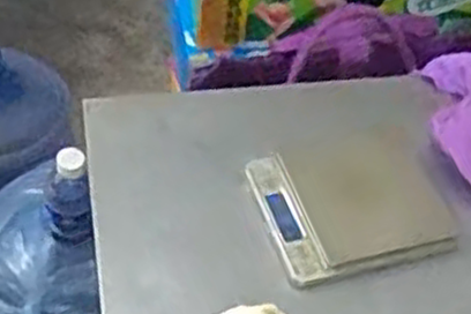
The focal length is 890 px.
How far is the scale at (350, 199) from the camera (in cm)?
62.9
